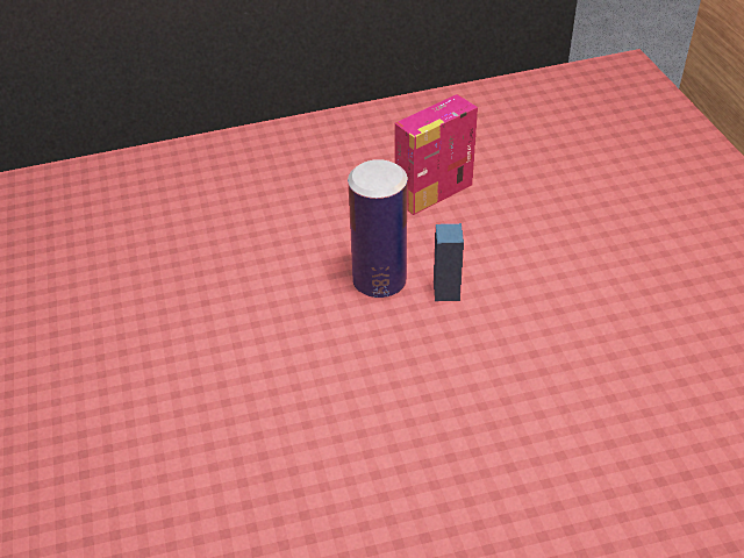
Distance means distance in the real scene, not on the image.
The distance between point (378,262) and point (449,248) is 6.7 centimeters.
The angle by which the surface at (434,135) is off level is 89 deg.
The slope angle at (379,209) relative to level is 90 deg.
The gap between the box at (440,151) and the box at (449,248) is 10.3 centimeters.
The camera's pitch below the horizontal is 45 deg.
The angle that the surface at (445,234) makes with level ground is 0 deg.
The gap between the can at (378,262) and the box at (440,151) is 7.9 centimeters.
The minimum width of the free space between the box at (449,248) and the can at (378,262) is 2.6 centimeters.
